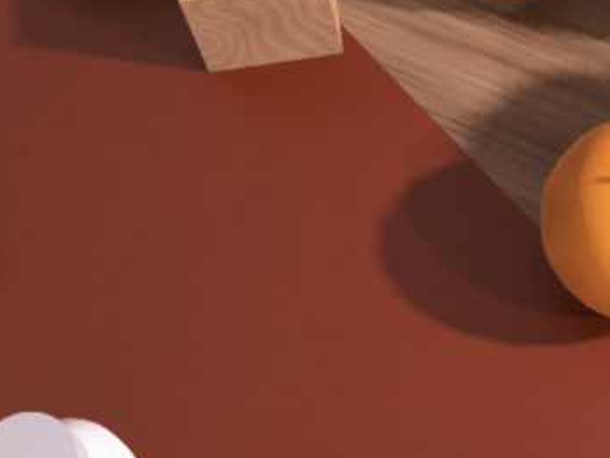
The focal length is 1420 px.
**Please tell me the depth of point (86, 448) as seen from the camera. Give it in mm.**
415 millimetres

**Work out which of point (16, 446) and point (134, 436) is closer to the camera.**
Point (16, 446)

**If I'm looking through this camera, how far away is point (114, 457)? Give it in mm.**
424 millimetres

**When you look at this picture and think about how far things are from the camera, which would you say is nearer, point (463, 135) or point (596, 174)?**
Point (596, 174)

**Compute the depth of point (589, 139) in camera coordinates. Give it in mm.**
470 millimetres

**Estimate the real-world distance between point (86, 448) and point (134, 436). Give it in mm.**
98 millimetres

